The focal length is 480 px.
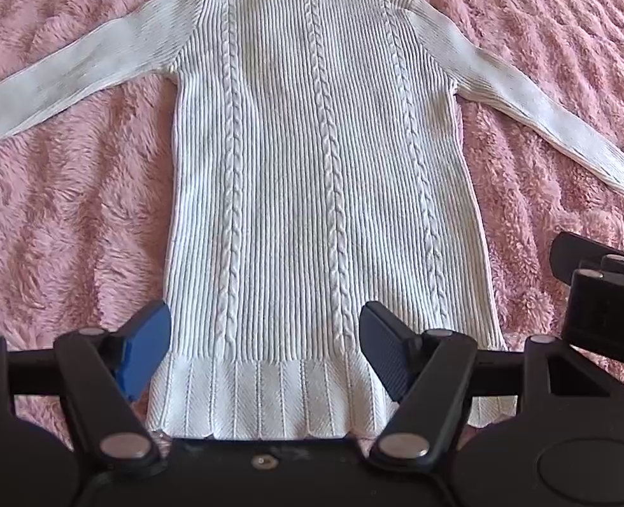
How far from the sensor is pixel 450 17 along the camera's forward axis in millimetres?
597

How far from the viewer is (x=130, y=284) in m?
0.376

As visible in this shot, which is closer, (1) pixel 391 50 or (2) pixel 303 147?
(2) pixel 303 147

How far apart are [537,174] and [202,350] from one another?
40.6 cm

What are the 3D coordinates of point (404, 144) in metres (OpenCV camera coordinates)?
(0.098, -0.111, 0.484)

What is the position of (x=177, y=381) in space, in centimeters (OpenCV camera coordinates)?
(-10.1, 10.0, 34.9)

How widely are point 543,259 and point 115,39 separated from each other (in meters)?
0.539

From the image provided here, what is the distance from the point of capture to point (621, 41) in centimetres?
69.2

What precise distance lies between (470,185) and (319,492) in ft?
1.514

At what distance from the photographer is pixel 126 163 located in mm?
419

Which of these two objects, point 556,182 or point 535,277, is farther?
point 556,182

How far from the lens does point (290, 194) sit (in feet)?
1.436

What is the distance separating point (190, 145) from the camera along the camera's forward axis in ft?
1.410

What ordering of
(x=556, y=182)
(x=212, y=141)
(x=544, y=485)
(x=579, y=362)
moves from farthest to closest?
1. (x=556, y=182)
2. (x=212, y=141)
3. (x=579, y=362)
4. (x=544, y=485)

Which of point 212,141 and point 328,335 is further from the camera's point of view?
point 212,141

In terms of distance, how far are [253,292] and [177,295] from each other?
62 mm

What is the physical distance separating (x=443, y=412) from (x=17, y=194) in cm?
43.4

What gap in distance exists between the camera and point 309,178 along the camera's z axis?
448 millimetres

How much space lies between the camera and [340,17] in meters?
0.550

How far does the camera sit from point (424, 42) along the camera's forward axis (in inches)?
22.08

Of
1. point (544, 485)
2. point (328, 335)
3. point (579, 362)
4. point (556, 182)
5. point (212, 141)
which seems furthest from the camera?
point (556, 182)

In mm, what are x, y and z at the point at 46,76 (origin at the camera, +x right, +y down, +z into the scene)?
(-287, -187, 435)

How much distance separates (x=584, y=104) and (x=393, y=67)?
0.303 meters
